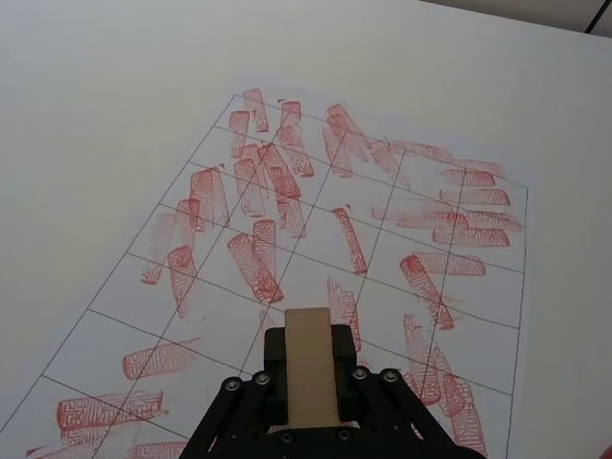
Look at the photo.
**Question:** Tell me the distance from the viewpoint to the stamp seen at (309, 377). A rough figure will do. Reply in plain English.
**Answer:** Maybe 14 centimeters.

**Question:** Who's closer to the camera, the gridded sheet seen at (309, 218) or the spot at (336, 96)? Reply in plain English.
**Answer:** The gridded sheet seen at (309, 218) is closer to the camera.

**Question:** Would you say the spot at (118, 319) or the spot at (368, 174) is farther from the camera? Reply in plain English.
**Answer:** The spot at (368, 174), by depth.

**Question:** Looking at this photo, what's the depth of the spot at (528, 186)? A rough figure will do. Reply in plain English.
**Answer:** Around 26 centimeters.

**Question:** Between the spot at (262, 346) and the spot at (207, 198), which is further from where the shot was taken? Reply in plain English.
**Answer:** The spot at (207, 198) is deeper.

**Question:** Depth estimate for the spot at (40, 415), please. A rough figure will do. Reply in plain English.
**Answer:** I'd estimate 17 centimeters.

